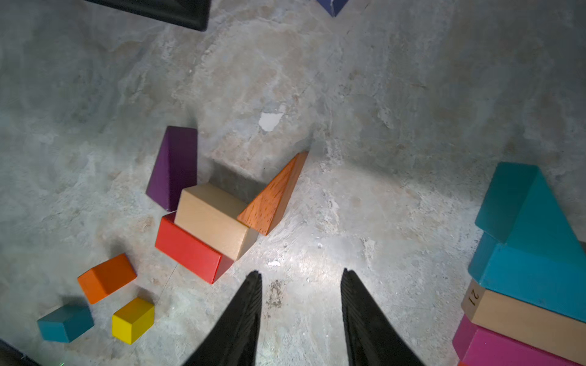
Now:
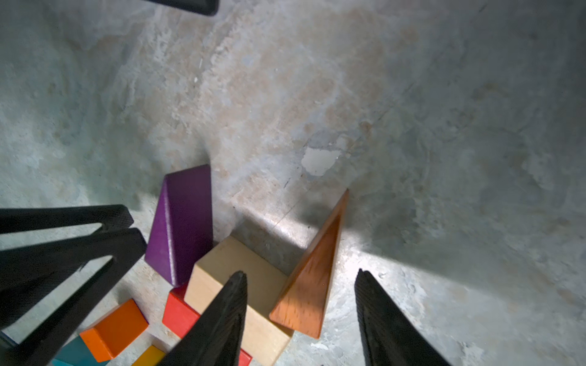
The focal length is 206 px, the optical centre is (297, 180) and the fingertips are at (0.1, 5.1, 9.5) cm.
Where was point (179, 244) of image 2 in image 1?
[172, 180]
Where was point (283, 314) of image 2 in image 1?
[247, 216]
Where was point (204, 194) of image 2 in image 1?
[192, 148]
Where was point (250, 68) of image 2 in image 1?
[226, 63]
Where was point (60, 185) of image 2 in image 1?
[70, 157]
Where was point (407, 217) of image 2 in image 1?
[323, 153]
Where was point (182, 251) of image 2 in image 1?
[174, 185]
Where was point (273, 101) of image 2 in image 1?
[240, 83]
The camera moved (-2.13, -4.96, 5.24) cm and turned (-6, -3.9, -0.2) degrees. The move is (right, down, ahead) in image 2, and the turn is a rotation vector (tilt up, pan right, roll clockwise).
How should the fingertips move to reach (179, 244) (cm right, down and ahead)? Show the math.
In image 1: (172, 180)
Lens distortion: small
Corrected for the turn = (172, 180) rotated by (6, 3.9, 0.2) degrees = (190, 158)
Shift in y = 158 - 244 = -86 px
Pixels from centre = 158 - 180 = -22 px
Depth = (focal length × move down - pixels from centre × move ahead) / shift = (206 × (-4.96) - (-22) × 5.24) / (-86) = (-1021.76 - (-115.28)) / (-86) = -906.48 / (-86) = 10.5 cm
Right of the camera ≈ -6.1 cm
Down from the camera ≈ 3.0 cm
From the fingertips = (right, down, depth) - fingertips = (-6.1, 3.0, 10.5) - (0.1, 5.1, 9.5) = (-6.2, -2.1, 1.0) cm
Between the fingers? no
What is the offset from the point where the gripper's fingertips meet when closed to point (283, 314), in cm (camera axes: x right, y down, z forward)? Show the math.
In image 1: (247, 216)
Lens distortion: small
Corrected for the turn = (247, 216) rotated by (6, 3.9, 0.2) degrees = (262, 194)
Shift in y = 194 - 314 = -120 px
Pixels from centre = 194 - 180 = 14 px
Depth = (focal length × move down - pixels from centre × move ahead) / shift = (206 × (-4.96) - 14 × 5.24) / (-120) = (-1021.76 - 73.36) / (-120) = -1095.12 / (-120) = 9.1 cm
Right of the camera ≈ -0.6 cm
Down from the camera ≈ 5.5 cm
From the fingertips = (right, down, depth) - fingertips = (-0.6, 5.5, 9.1) - (0.1, 5.1, 9.5) = (-0.7, 0.4, -0.4) cm
Between the fingers? yes
